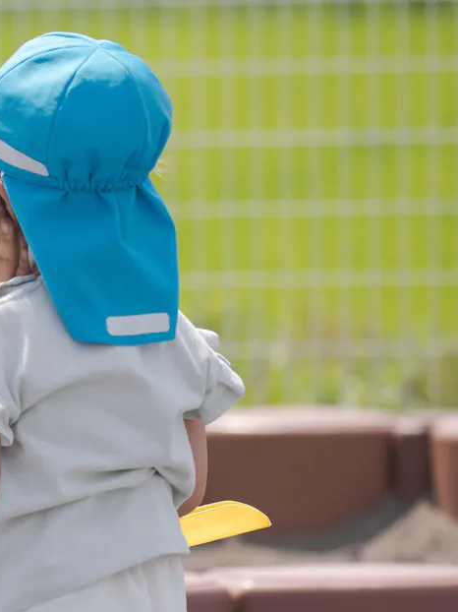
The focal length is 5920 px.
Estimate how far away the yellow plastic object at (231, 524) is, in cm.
625.3
